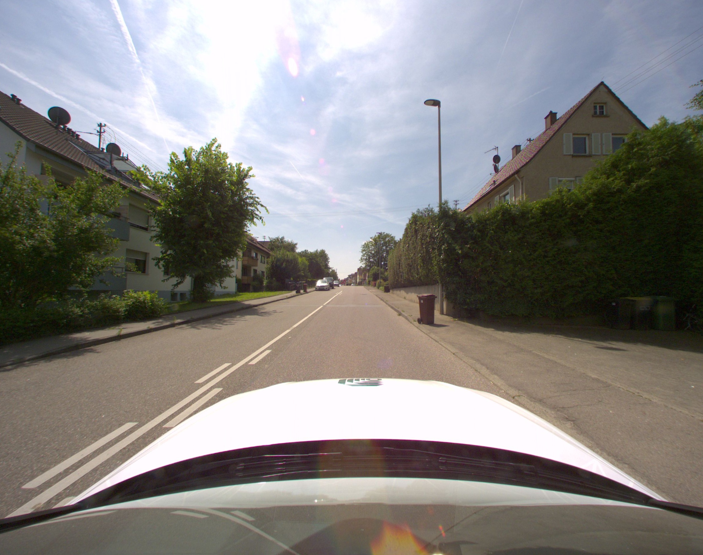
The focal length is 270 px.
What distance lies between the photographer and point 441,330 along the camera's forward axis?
7.46 m

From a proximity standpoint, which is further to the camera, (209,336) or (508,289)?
(508,289)

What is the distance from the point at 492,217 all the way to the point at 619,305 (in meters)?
4.79

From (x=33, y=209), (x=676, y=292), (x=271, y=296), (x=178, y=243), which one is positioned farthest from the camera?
(x=271, y=296)

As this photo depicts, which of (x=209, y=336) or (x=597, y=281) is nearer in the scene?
(x=209, y=336)

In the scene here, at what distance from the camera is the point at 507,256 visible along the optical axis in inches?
362

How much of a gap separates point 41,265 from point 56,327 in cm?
165

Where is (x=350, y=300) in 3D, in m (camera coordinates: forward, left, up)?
(19.70, 0.02, -1.65)

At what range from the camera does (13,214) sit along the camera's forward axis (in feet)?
21.8

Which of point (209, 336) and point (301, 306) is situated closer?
point (209, 336)

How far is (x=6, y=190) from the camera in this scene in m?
6.78

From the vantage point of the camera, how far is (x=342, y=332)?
298 inches

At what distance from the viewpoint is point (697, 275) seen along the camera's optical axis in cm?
769

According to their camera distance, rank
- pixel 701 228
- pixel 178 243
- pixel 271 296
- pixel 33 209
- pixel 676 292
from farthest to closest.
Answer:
1. pixel 271 296
2. pixel 178 243
3. pixel 676 292
4. pixel 701 228
5. pixel 33 209

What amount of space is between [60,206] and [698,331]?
18.4 metres

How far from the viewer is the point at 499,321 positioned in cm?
937

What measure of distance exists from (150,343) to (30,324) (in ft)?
9.33

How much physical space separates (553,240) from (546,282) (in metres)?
1.45

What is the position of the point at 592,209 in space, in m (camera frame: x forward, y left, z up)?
(8.59, -7.88, 2.19)

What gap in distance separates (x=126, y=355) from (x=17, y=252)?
4401mm

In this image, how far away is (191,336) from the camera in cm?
737

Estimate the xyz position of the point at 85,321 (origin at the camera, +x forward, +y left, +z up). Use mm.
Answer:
(7871, 7685, -1251)

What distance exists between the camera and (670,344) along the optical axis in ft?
21.7
